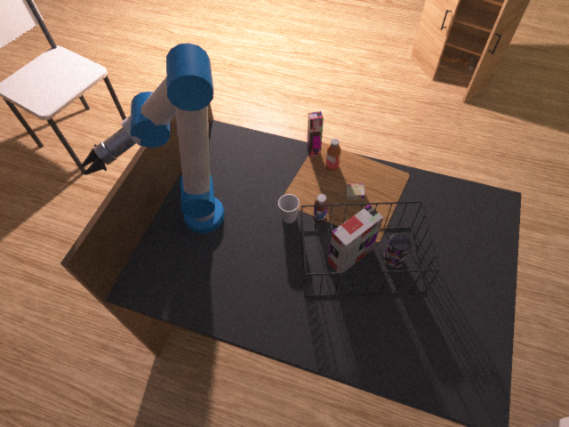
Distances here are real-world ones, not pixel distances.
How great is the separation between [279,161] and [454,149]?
1.361m

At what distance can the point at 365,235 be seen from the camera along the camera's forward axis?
1.286 m

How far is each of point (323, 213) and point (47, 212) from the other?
1695 millimetres

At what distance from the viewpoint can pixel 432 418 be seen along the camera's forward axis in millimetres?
1760

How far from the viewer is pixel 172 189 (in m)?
1.601

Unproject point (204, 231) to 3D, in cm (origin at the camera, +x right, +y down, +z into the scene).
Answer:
(-27.4, 6.3, 148.1)

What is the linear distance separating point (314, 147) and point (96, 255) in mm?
848

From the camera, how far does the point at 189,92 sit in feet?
3.275

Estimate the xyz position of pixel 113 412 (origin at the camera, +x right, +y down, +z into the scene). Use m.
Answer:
(-0.717, 0.833, 1.801)

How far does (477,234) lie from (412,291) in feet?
1.078

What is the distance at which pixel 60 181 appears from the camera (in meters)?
2.475

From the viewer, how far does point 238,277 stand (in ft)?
4.599

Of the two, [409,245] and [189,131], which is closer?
[189,131]

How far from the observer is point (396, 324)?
130.5 cm

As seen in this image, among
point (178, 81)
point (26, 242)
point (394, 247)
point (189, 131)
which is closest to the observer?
point (178, 81)

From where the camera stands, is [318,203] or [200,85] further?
[318,203]

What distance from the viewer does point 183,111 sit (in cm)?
107.1
